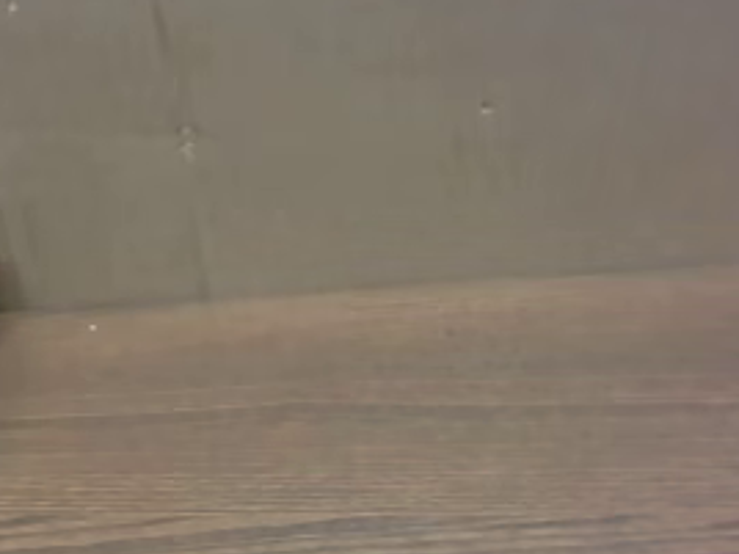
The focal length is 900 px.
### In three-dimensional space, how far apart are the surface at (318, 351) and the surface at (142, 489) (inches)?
6.3

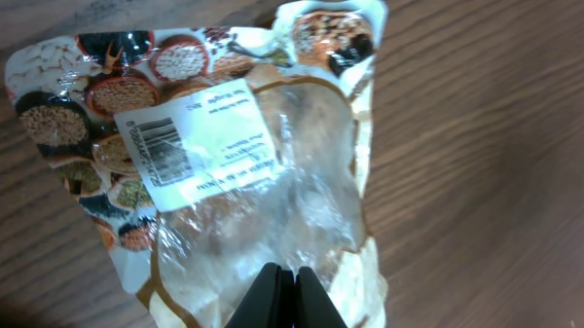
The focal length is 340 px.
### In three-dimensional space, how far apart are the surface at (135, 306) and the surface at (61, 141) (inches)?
3.5

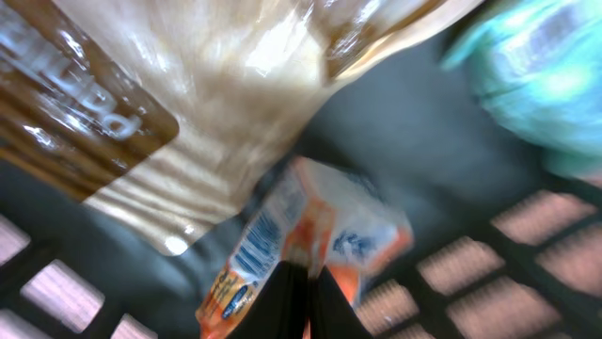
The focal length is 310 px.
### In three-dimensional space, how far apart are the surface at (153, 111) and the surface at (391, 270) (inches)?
4.5

